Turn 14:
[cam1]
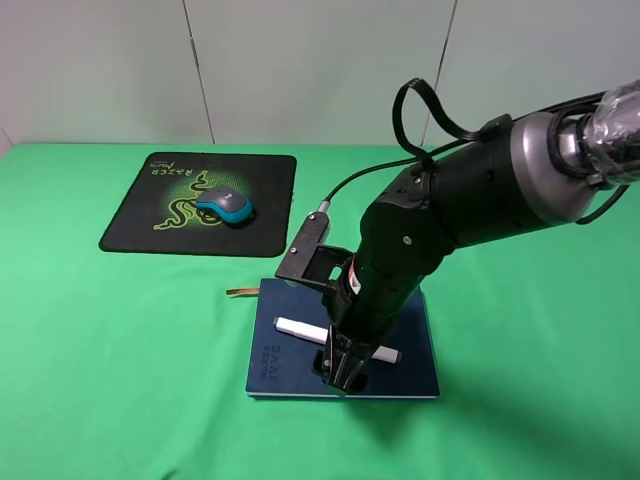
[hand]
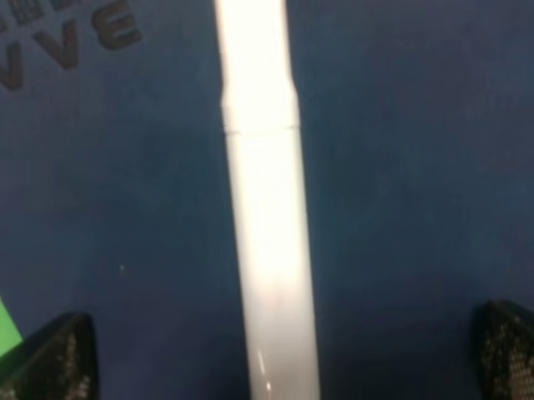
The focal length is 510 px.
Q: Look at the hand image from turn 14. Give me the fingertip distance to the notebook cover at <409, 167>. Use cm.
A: 5
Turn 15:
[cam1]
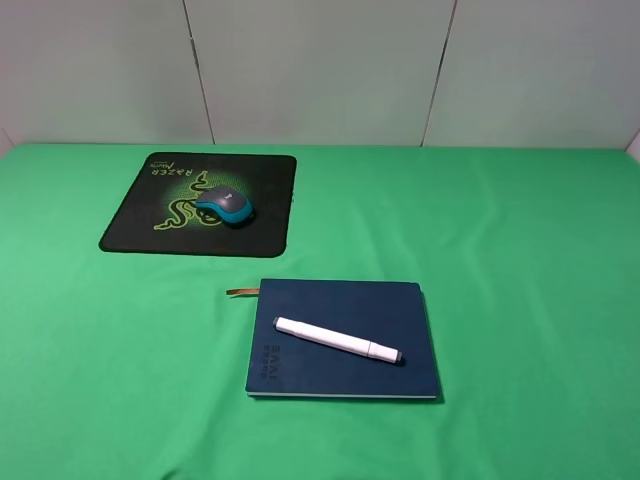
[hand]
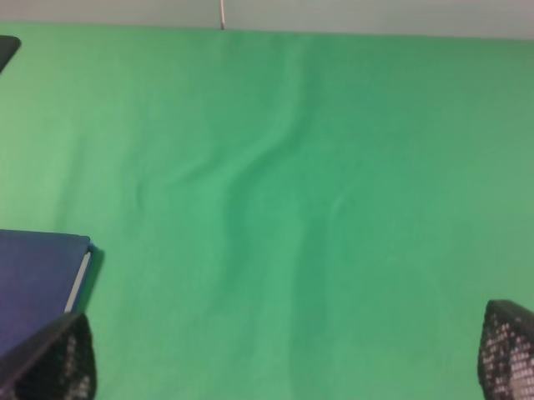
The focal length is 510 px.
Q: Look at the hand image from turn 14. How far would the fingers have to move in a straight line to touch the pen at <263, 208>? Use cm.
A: 3
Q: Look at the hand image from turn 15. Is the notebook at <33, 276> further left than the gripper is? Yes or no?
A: yes
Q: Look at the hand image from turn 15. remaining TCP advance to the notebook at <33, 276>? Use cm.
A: 26
